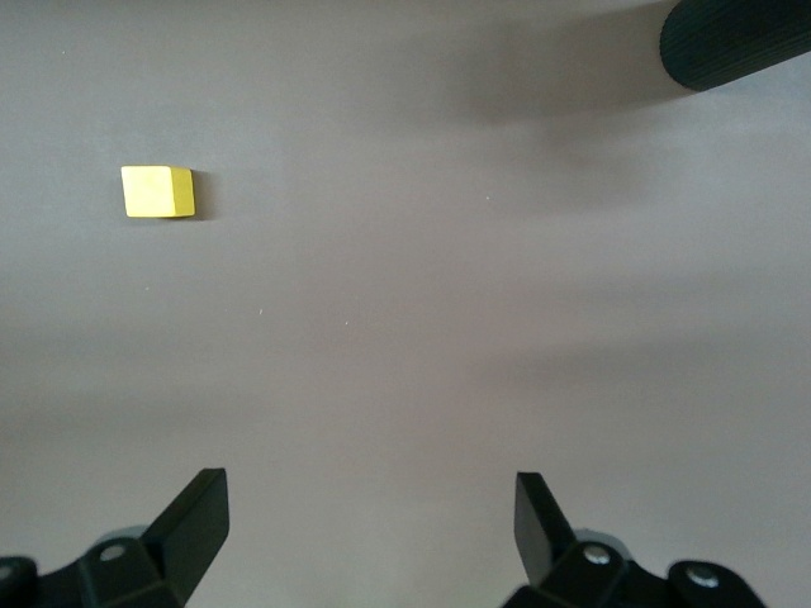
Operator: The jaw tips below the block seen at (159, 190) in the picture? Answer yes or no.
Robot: Yes
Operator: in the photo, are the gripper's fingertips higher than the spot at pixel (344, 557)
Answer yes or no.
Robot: Yes
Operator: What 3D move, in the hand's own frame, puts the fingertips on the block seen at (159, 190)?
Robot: 23.2 cm to the left / 13.6 cm up / 33.6 cm forward
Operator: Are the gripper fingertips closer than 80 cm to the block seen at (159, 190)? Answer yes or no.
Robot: Yes
